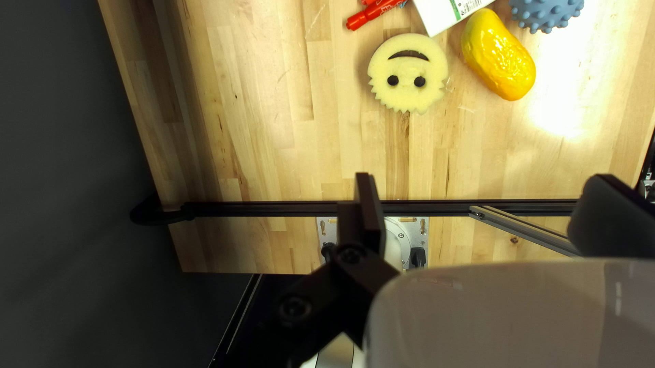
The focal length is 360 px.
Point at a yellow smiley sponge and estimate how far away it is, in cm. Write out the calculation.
Location: (408, 65)
Opposite edges: (401, 110), (414, 33)
Size in the image = √((414 − 401)² + (110 − 33)²) = 78 px
Real size ≈ 9.6 cm
Depth = focal length × real size / size in the image = 360 × 9.6 / 78 = 44.3 cm
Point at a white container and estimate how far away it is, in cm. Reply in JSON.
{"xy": [442, 17], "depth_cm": 44.1}
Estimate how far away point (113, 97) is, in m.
0.575
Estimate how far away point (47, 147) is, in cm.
48.0
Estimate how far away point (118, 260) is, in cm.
59.5
